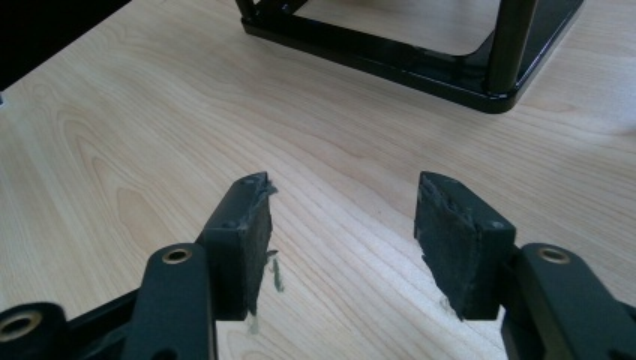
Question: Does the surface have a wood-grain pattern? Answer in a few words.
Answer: Yes, it does.

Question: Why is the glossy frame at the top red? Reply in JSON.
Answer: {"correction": "The glossy frame at the top is black, not red."}

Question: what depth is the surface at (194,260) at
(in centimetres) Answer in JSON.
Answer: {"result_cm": 6.6}

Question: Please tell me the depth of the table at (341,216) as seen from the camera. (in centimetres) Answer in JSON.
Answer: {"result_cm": 19.4}

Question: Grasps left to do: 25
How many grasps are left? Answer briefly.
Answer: 25 grasps

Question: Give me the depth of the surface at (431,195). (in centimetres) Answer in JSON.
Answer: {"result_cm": 9.2}

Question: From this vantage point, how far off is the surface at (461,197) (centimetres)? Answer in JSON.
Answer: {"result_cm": 8.3}

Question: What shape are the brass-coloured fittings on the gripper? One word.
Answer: Round

